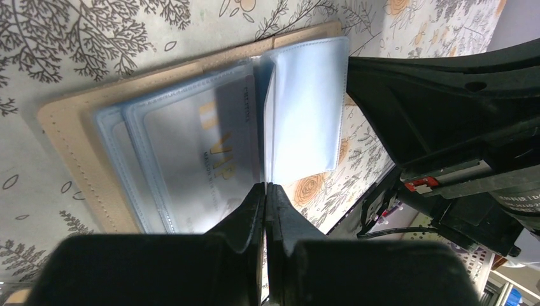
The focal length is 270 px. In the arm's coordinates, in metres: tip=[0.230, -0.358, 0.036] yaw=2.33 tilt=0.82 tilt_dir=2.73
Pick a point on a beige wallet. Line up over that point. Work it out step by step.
Beige wallet: pixel (64, 116)
Where the gripper would land: (242, 173)
Offset right in the picture ≈ -0.069 m
Offset up in the picture ≈ 0.059 m
Picture right, in the arm's axes = (cos(yaw), sin(yaw)) = (cos(2.33), sin(2.33)) = (-0.688, 0.725)
Picture up, in the arm's axes = (-sin(yaw), cos(yaw)) = (-0.725, -0.688)
Move = offset right × picture right + offset up × picture up = -0.069 × (-0.688, 0.725) + 0.059 × (-0.725, -0.688) = (0.005, -0.091) m
New position = tip + move = (0.230, -0.358) + (0.005, -0.091) = (0.235, -0.449) m
Distance to move = √(0.005² + (-0.091)²) = 0.091 m
Already lined up (within 0.02 m)? 0.091 ≥ 0.02, so no
